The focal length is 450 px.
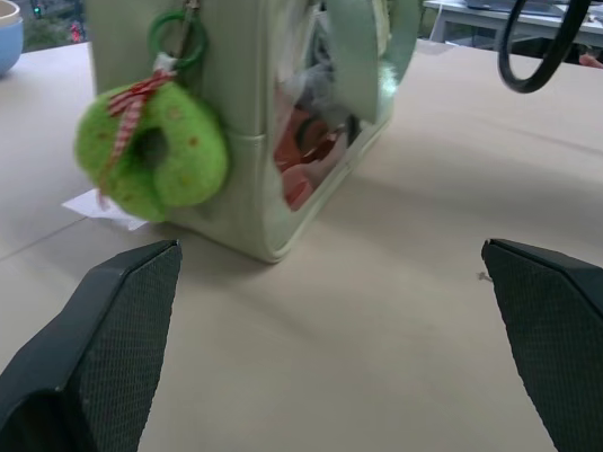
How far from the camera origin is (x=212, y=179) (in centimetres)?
18.9

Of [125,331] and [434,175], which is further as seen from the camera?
[434,175]

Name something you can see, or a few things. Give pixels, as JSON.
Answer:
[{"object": "keychain", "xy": [150, 148]}]

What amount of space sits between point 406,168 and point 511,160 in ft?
0.30

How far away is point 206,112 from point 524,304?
0.474ft

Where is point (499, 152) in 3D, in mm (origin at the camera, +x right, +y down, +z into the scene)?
(161, -59, 361)

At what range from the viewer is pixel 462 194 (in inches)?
11.72

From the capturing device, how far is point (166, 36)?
0.594ft

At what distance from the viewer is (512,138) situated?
15.26 inches

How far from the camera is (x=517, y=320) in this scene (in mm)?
90

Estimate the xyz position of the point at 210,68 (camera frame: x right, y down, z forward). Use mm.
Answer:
(-38, -66, 182)

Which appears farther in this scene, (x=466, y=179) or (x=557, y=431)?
(x=466, y=179)

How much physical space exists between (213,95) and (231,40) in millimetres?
25

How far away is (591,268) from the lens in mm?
77

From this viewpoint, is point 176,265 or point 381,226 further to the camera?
point 381,226

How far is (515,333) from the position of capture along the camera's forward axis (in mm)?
90

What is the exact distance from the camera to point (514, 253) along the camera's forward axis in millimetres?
93

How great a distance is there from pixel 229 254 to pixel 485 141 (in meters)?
0.26
